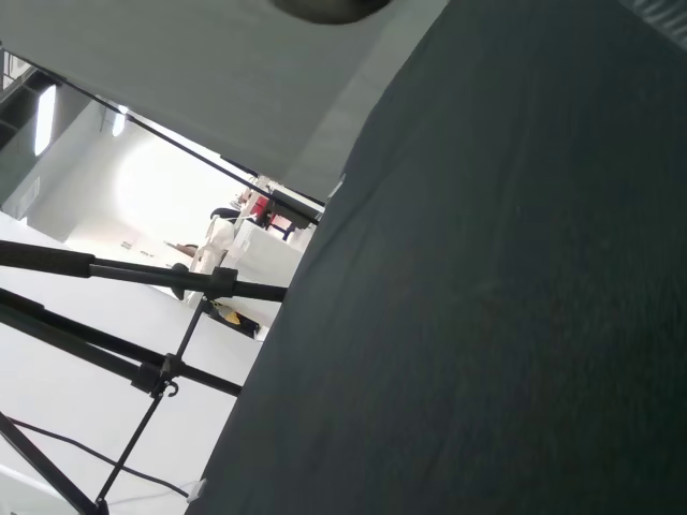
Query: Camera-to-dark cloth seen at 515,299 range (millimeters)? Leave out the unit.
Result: 233
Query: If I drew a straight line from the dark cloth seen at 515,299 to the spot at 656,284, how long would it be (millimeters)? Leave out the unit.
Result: 69
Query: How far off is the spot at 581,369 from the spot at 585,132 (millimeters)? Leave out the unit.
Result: 112
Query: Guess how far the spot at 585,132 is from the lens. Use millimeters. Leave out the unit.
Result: 253
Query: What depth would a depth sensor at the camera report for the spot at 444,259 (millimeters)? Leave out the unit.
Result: 326
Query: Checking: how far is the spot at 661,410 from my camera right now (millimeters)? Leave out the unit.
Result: 144
